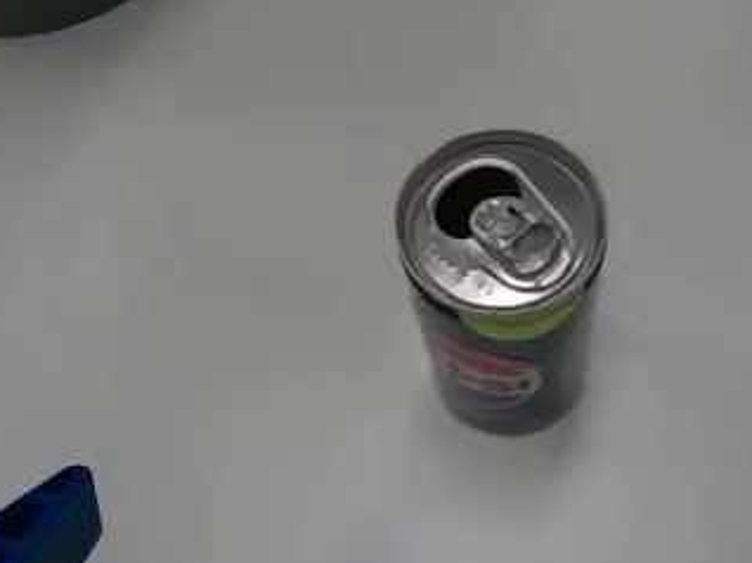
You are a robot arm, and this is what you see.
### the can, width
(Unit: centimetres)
4.4

